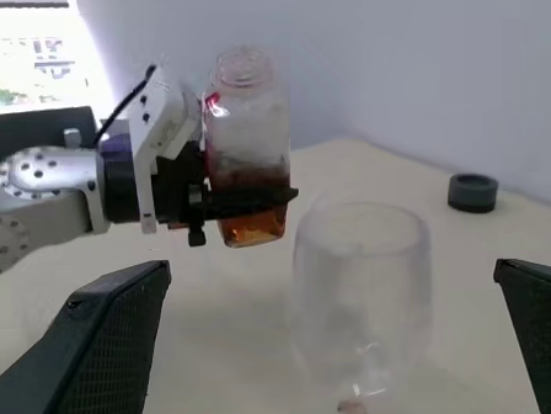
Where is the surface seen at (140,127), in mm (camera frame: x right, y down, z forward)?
(-84, -49, 306)

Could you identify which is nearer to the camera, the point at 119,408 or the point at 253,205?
the point at 119,408

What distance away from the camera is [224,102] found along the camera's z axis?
1.015ft

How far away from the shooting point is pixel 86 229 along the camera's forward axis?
1.114ft

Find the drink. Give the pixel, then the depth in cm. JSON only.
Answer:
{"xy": [257, 224], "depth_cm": 36.4}

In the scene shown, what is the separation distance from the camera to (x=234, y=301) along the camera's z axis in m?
0.455

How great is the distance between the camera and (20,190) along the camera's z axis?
0.311m

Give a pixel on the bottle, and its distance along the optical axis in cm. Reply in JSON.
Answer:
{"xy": [247, 144], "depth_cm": 32.2}

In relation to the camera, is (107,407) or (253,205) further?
(253,205)

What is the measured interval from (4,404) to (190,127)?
26.3cm

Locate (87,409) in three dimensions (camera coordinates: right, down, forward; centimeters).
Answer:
(-2.5, 2.7, 6.4)

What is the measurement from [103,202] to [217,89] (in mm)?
109

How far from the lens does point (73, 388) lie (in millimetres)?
60

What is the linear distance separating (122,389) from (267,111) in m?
0.255

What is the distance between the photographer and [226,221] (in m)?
0.355

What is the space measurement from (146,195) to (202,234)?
2.09 inches

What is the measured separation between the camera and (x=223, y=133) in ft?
1.034

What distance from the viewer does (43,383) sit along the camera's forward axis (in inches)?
2.35
